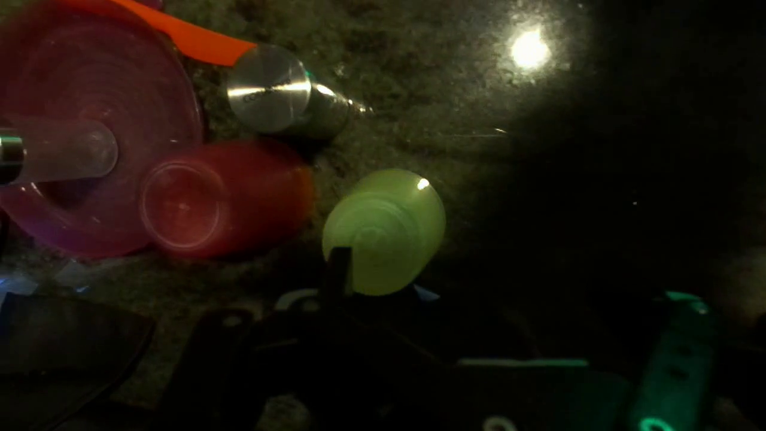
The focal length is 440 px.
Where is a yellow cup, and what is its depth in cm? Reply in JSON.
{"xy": [386, 220], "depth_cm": 22.2}
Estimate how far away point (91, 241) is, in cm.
33.2
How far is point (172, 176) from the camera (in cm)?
22.2
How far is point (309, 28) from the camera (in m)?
0.304
